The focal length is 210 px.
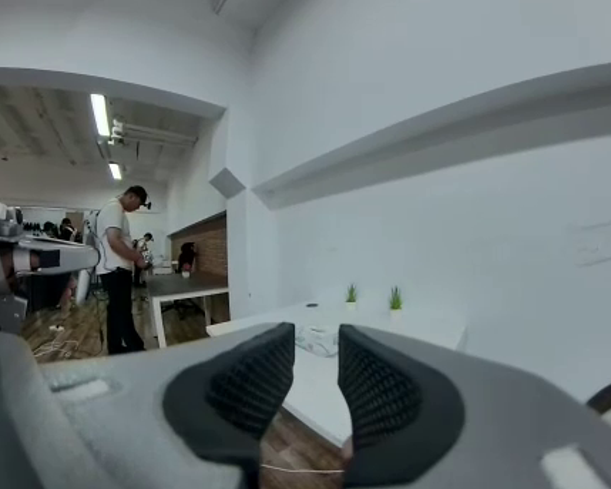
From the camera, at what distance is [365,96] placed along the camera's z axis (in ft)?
2.39

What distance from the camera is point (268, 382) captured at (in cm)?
8.5

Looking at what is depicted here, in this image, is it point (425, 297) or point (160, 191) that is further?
point (160, 191)

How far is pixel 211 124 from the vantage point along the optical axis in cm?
250.9

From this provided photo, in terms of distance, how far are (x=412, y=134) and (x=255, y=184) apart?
1.03 meters

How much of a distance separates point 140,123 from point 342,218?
4119mm

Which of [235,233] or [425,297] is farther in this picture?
[235,233]

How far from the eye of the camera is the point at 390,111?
653mm

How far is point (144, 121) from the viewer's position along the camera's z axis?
293.1cm

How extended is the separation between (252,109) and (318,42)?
74.6 centimetres

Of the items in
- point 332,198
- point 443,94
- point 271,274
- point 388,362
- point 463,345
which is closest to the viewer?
point 388,362

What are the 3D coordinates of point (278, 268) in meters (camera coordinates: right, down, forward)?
(-0.190, 0.171, 1.512)

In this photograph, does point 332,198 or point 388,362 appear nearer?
point 388,362

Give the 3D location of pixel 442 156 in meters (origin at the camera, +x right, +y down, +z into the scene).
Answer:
(0.515, -0.324, 0.675)

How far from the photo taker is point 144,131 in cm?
267.9

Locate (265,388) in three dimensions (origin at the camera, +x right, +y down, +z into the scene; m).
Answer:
(-0.017, 0.061, 0.083)

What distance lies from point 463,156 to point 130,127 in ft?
12.98

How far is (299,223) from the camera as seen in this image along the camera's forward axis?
132.0 centimetres

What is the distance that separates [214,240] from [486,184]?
275.0 centimetres

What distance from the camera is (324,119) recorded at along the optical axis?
0.91 meters

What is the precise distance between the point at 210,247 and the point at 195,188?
0.91 metres

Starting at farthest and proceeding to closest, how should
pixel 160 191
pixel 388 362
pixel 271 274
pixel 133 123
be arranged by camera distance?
pixel 160 191 > pixel 133 123 > pixel 271 274 > pixel 388 362

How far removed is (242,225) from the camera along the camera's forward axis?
4.940ft
